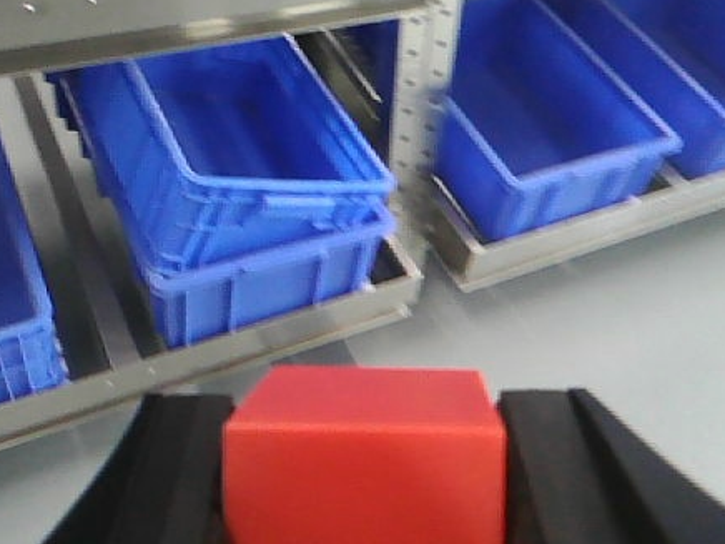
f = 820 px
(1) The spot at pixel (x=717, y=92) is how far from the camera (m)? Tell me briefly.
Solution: The distance between the lens and the spot at pixel (x=717, y=92) is 1.721 metres.
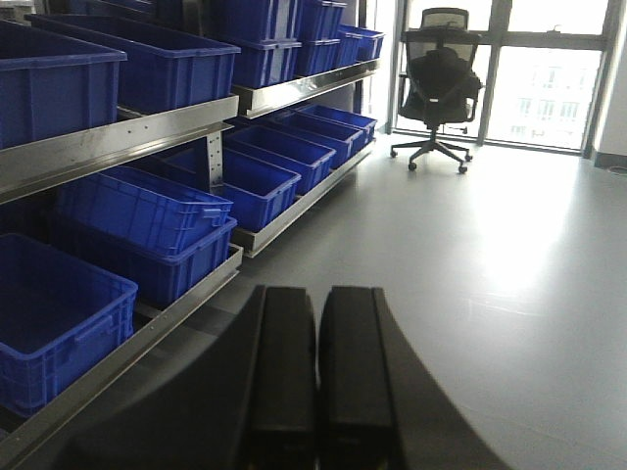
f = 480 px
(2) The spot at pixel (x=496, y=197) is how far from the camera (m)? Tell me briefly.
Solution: The distance between the lens and the spot at pixel (x=496, y=197) is 2.951 metres.
